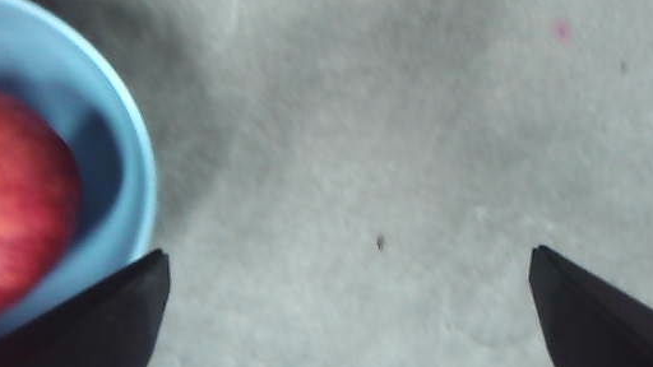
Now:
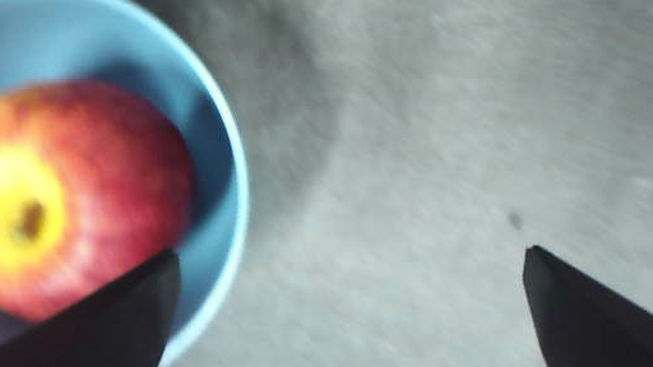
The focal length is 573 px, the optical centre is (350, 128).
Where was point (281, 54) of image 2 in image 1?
[175, 81]
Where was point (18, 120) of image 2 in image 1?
out of view
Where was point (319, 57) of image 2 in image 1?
[213, 88]
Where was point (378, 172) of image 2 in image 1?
[261, 197]
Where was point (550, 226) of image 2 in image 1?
[409, 247]
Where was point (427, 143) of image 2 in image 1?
[308, 172]
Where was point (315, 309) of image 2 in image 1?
[191, 331]
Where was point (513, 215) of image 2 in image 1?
[379, 238]
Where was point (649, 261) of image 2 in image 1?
[486, 281]
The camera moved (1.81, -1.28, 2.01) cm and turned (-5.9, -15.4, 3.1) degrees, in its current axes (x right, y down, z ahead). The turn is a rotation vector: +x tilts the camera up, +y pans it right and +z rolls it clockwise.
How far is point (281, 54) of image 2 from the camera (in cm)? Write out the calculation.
Same point in image 1: (175, 81)
Lens distortion: small
Corrected for the turn = (175, 81) rotated by (5.9, 15.4, -3.1) degrees = (329, 29)
Parallax in x = 329 - 281 = 48 px
Pixels from centre = 329 - 350 = -21 px
Depth = (focal length × move right - pixels from centre × move ahead) / parallax = (573 × 1.81 - (-21) × 2.01) / 48 = (1037.13 - (-42.21)) / 48 = 1079.34 / 48 = 22.5 cm
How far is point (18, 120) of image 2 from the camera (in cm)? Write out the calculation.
Same point in image 1: out of view, so can't triangulate
Depth ≈ 15.3 cm
